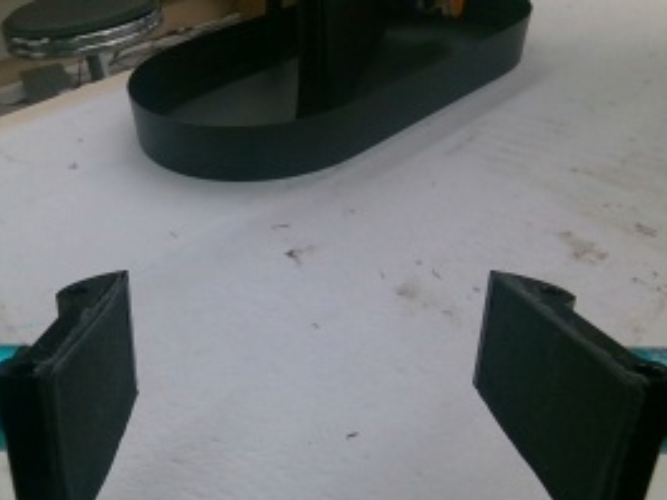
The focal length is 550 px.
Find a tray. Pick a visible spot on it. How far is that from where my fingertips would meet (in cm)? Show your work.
Where the fingertips would meet: pixel (304, 339), depth ~ 11.4 cm
Tray: pixel (228, 157), depth ~ 27.4 cm
Forward = object depth - fingertip depth = 27.4 - 11.4 = 16.0 cm
Right of the fingertips ~ -2.4 cm
Down from the fingertips ~ -8.0 cm
Total distance = sqrt(forward**2 + right**2 + down**2) = sqrt(16.0**2 + (-2.4)**2 + (-8.0)**2) = 18.0 cm
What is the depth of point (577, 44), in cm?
38.4
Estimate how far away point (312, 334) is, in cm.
19.9
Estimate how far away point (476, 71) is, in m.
0.330
